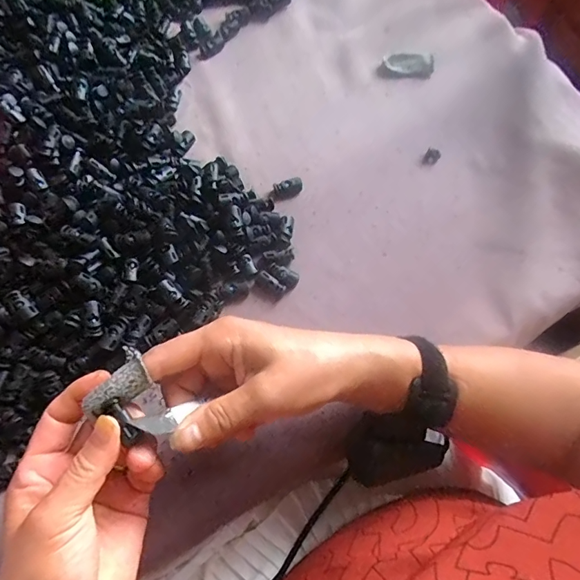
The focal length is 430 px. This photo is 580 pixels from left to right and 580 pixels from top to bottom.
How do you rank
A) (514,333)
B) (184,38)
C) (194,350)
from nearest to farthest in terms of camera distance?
1. (194,350)
2. (514,333)
3. (184,38)

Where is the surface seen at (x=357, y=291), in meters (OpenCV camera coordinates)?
(0.059, 0.002, 0.381)

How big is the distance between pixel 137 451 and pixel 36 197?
228 mm

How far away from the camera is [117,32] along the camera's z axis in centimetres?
43.3

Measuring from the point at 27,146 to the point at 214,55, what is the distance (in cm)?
22.6

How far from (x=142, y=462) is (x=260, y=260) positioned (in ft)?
0.63

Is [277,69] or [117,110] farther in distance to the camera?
[277,69]

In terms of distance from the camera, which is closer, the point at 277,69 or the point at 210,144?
the point at 210,144

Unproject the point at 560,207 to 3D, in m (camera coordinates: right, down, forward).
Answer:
(0.260, -0.079, 0.416)

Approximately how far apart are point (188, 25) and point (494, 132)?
347 mm

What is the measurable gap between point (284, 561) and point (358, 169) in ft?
1.16

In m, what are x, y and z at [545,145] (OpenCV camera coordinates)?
(0.253, -0.143, 0.428)

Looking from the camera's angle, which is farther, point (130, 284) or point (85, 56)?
point (85, 56)

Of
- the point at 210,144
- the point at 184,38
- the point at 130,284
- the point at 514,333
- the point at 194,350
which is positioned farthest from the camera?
the point at 184,38

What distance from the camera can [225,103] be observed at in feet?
1.49

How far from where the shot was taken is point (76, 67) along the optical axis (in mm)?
401

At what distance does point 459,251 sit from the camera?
1.290 feet

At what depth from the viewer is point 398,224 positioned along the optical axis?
40.3cm

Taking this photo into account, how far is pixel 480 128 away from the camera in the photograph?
1.437 ft

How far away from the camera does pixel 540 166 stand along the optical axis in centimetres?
42.3

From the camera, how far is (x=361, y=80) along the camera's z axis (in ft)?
1.59

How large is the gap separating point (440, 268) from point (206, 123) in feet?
0.89

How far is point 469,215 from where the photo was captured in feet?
1.33
